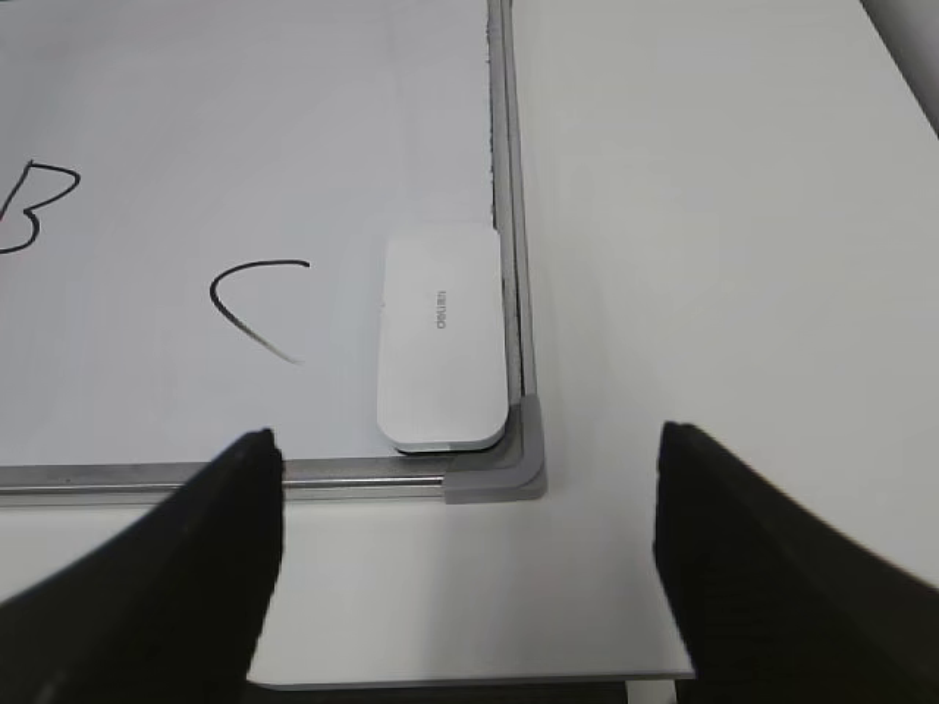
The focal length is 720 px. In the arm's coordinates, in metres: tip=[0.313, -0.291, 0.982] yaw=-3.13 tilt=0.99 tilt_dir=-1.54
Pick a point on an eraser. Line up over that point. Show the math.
Eraser: pixel (442, 338)
Spot straight below the gripper: (475, 658)
Offset right in the image ≈ -0.014 m
Offset up in the image ≈ 0.151 m
Image right, in the arm's axes = (cos(yaw), sin(yaw)) = (cos(-3.13), sin(-3.13)) = (-1.000, -0.012)
Image up, in the arm's axes = (-sin(yaw), cos(yaw)) = (0.012, -1.000)
Move = offset right * image right + offset up * image up = -0.014 * (-1.000, -0.012) + 0.151 * (0.012, -1.000) = (0.016, -0.151) m
Target = tip + move = (0.313, -0.291) + (0.016, -0.151) = (0.329, -0.442) m
Length of the move = sqrt(0.016^2 + (-0.151)^2) = 0.152 m
Lined up before the move (within 0.02 m)? 0.152 >= 0.02, so no
